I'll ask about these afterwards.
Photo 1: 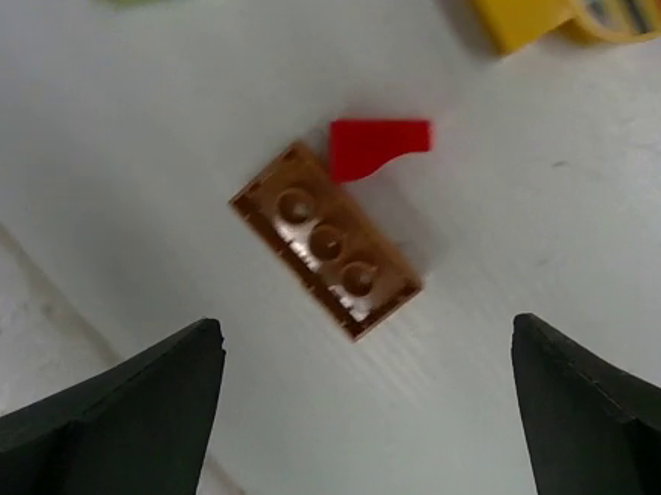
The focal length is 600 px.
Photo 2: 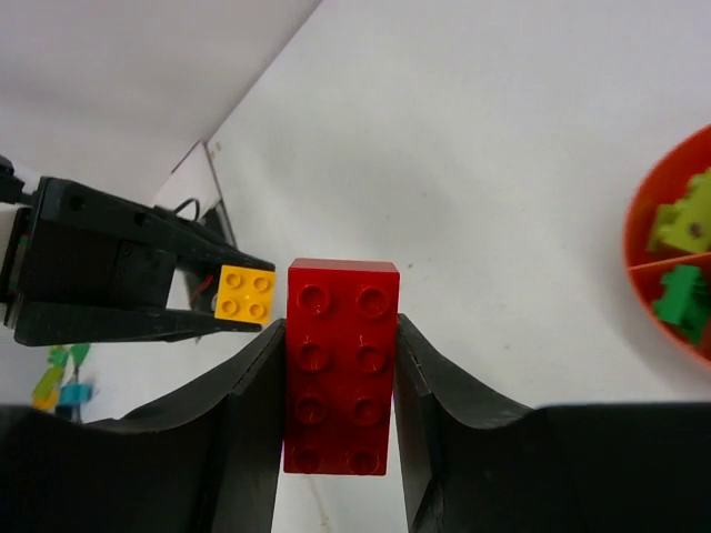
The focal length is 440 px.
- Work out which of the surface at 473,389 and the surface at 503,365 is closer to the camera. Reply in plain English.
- Comparing the surface at 473,389 and the surface at 503,365, the smaller distance from the camera belongs to the surface at 473,389.
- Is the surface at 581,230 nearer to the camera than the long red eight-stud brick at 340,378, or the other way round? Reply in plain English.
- Of the two, the long red eight-stud brick at 340,378 and the surface at 581,230, the one nearest the camera is the long red eight-stud brick at 340,378.
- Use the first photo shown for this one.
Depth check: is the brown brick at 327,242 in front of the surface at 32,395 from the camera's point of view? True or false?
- True
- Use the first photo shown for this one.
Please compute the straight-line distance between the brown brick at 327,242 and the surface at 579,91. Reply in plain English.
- Measured point to point, the brown brick at 327,242 and the surface at 579,91 are 9.5 cm apart.
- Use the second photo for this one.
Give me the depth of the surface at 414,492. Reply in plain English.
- The estimated depth of the surface at 414,492 from the camera is 8.5 cm.
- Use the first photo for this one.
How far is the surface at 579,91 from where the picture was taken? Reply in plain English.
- The surface at 579,91 has a depth from the camera of 18.5 cm.
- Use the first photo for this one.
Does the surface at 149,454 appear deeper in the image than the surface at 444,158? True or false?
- False
